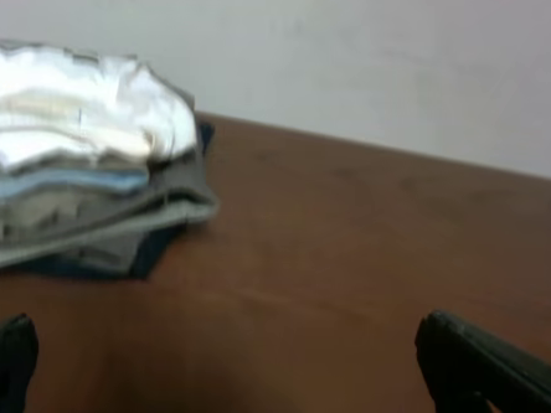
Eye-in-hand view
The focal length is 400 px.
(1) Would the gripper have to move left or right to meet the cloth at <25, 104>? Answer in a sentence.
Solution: To grasp the cloth at <25, 104>, the jaws have to slide left.
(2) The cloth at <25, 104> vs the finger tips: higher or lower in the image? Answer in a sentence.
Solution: In the image, the cloth at <25, 104> appears higher than the finger tips.
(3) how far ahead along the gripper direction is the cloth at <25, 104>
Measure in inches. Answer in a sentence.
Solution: Along the gripper's pointing direction, the cloth at <25, 104> lies ahead of the fingertips by 9.6 inches.
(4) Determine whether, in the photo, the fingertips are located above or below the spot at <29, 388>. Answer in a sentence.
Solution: In the photo, the fingertips are above the spot at <29, 388>.
